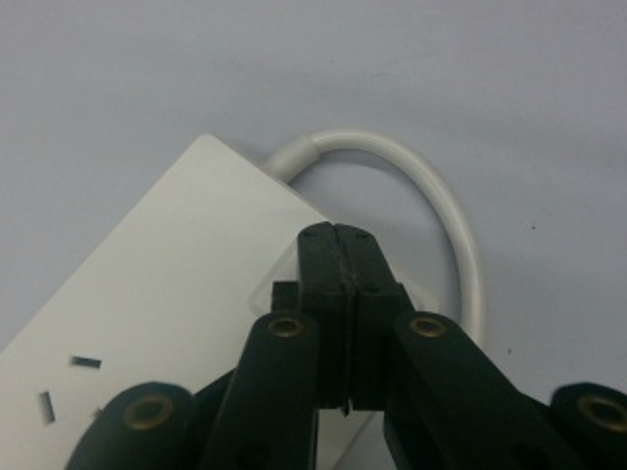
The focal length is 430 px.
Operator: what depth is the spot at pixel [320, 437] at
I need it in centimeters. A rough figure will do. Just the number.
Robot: 10
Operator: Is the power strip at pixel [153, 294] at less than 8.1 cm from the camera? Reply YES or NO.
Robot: NO
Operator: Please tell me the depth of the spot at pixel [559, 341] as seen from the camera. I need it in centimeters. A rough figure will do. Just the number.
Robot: 13
